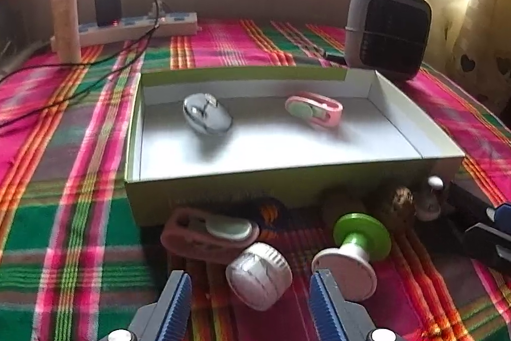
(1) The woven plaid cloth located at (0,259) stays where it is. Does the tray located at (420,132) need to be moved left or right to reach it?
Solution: Left.
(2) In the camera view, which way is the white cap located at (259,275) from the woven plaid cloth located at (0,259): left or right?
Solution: Right.
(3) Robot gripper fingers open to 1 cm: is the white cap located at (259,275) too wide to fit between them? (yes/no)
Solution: Yes.
